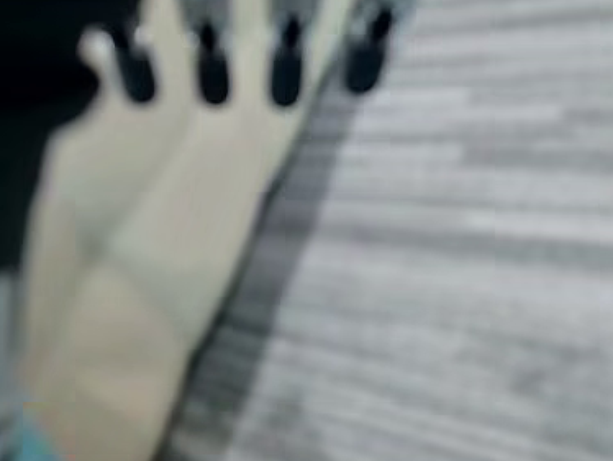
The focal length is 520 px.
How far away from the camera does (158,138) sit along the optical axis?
15.72 inches

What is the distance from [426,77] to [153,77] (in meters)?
0.608

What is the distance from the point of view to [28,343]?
30.8 cm

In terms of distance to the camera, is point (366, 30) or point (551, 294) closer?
point (366, 30)

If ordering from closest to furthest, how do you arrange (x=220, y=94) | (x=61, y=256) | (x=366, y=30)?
(x=366, y=30), (x=220, y=94), (x=61, y=256)

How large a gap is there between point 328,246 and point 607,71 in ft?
1.225

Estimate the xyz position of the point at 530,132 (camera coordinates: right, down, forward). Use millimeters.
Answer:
(241, -108, 580)

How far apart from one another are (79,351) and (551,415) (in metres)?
0.336

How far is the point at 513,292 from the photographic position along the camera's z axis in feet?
1.544

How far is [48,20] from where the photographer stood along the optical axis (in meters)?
0.057

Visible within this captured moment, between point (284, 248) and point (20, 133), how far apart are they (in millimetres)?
504

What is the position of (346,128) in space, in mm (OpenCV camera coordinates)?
(51, -132, 665)

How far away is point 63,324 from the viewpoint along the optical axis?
0.327 m

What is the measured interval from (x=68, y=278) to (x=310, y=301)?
24.8cm

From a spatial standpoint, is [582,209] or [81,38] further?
[582,209]

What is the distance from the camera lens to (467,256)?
50.4cm

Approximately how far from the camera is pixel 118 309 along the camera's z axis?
0.365m

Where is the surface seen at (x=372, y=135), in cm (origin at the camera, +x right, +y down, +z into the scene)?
(8.1, -11.8, 64.2)

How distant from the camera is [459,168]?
0.574 metres

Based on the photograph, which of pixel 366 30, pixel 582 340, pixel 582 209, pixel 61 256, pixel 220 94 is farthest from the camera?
pixel 582 209

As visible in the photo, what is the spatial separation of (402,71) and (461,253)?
0.312 m

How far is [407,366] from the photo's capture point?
0.453 meters

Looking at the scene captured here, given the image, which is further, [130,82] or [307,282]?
[307,282]
